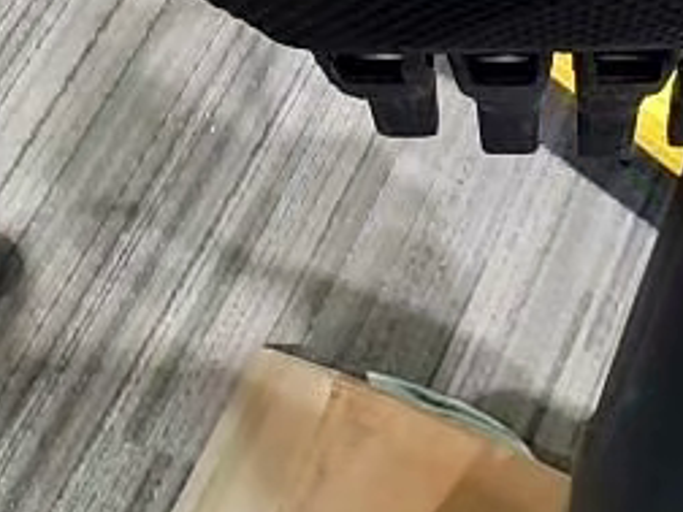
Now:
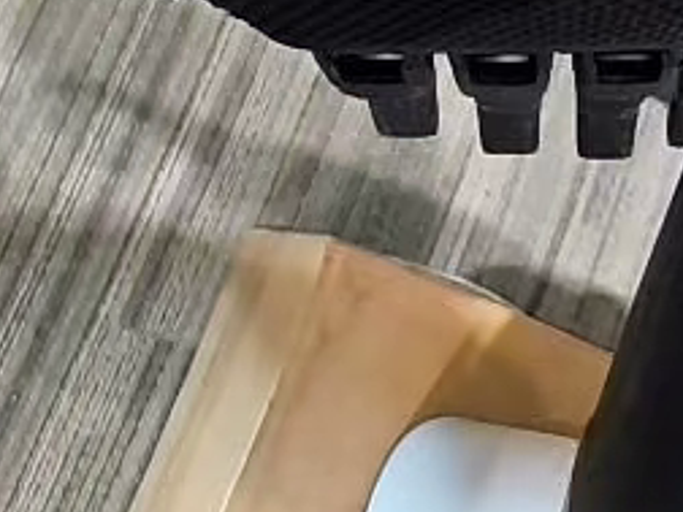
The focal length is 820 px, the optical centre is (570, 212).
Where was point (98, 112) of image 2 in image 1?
[127, 231]
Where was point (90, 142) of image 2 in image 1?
[116, 259]
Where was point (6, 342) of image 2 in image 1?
[11, 451]
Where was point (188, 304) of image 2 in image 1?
[191, 420]
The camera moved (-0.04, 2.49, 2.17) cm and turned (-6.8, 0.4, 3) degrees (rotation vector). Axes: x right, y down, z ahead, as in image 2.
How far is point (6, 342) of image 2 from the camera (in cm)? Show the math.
Same point in image 1: (11, 451)
Lens distortion: small
Without the rotation = (11, 451) rotated by (6.8, -0.4, -3) degrees = (29, 377)
Shift in y = 377 − 342 = 35 px
Pixels from centre = 377 − 212 = 165 px
Depth = (focal length × move down − pixels from centre × move ahead) ÷ shift = (820 × 2.49 − 165 × 2.17) ÷ 35 = (2041.8 − 358.05) ÷ 35 = 1683.75 ÷ 35 = 48.1 cm
